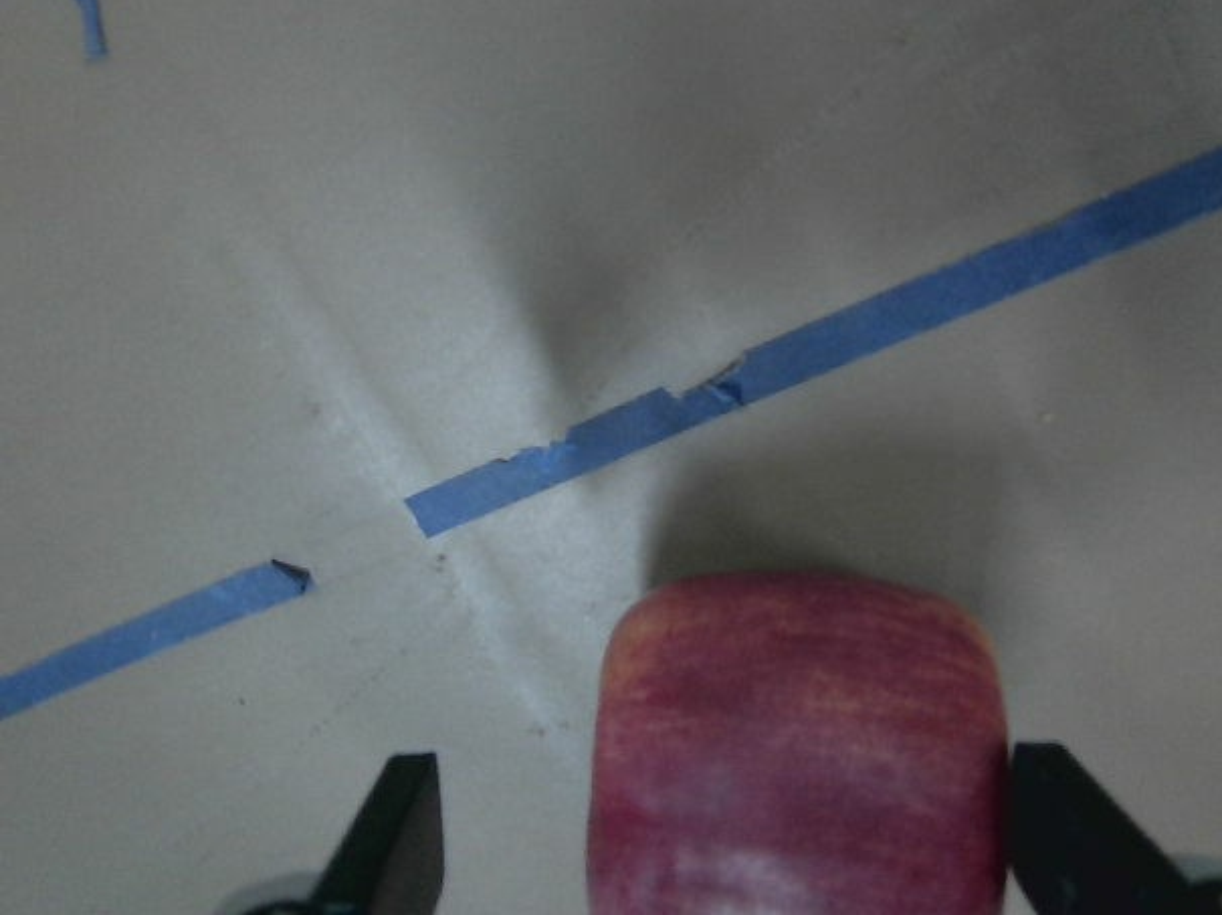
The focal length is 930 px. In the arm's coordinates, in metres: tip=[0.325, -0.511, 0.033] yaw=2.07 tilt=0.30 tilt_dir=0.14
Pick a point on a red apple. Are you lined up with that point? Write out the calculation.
Red apple: pixel (800, 752)
Going straight down, the gripper lands at: (721, 774)
Offset right in the picture: about 0.012 m
Offset up in the picture: about 0.014 m
Picture right, in the arm's axes = (cos(yaw), sin(yaw)) = (cos(2.07), sin(2.07)) = (-0.479, 0.878)
Picture up, in the arm's axes = (-sin(yaw), cos(yaw)) = (-0.878, -0.479)
Move = offset right * picture right + offset up * picture up = 0.012 * (-0.479, 0.878) + 0.014 * (-0.878, -0.479) = (-0.018, 0.004) m
Target = tip + move = (0.325, -0.511) + (-0.018, 0.004) = (0.307, -0.507) m
Length of the move = sqrt((-0.018)^2 + 0.004^2) = 0.018 m
Lined up (within 0.02 m)? 0.018 < 0.02, so yes
